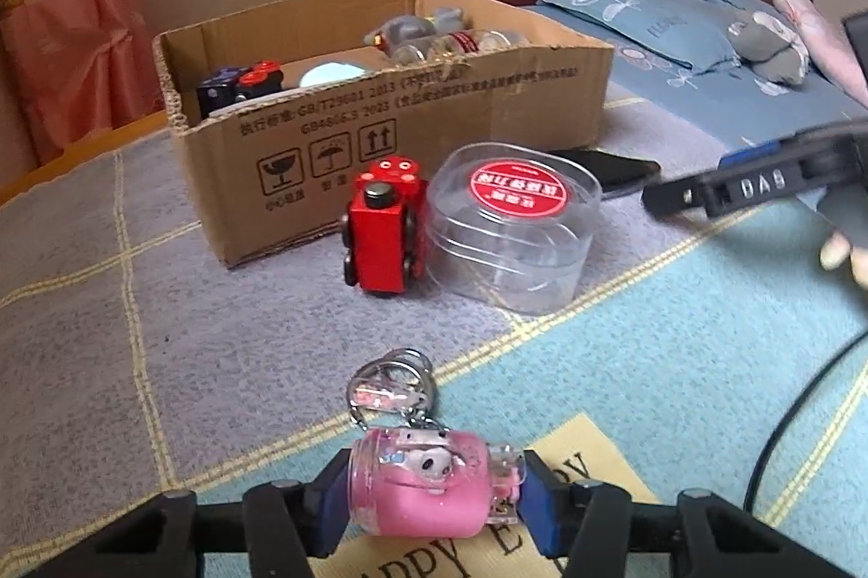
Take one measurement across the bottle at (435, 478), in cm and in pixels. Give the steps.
Physical size ≈ 3.0 cm
Edges: (435, 536), (436, 430)
Apparent size = √((436 - 435)² + (536 - 430)²) = 106 px
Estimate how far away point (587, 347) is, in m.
0.203
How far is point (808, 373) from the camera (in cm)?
19.6
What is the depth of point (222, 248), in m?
0.210
